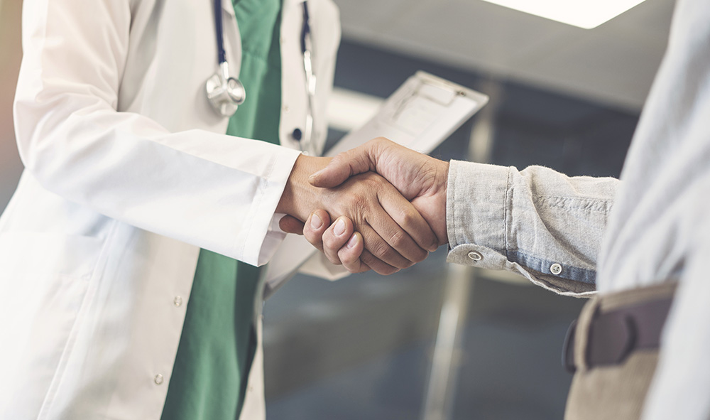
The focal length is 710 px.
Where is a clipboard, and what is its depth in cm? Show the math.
Location: (402, 126)
Edge pixels: (264, 297), (451, 84)
Apparent size = sqrt((451 - 264)^2 + (297 - 84)^2) = 283 px
Actual size: about 31.9 cm
Depth = focal length * actual size / apparent size = 710 * 31.9 / 283 = 80.0 cm
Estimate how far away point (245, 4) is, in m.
0.819
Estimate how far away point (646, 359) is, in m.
0.379
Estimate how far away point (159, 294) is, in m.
0.669
